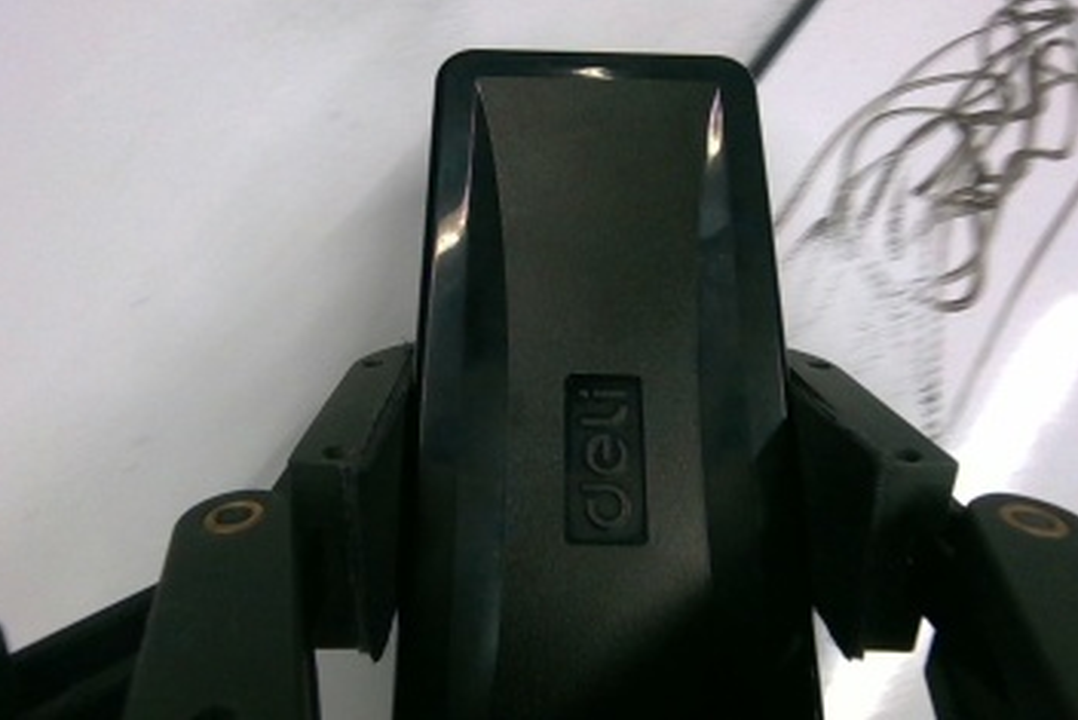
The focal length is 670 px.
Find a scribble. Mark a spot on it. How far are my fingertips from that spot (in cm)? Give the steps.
Where the fingertips would meet: pixel (586, 396), depth ≈ 11.4 cm
Scribble: pixel (901, 237), depth ≈ 12.7 cm
Forward = object depth - fingertip depth = 12.7 - 11.4 = 1.3 cm
Right of the fingertips ≈ 6.2 cm
Down from the fingertips ≈ -3.0 cm
Distance = √(forward² + right² + down²) = √(1.3² + 6.2² + (-3.0)²) = 7.0 cm
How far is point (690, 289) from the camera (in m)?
0.083
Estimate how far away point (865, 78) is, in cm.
13.8
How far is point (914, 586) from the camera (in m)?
0.066
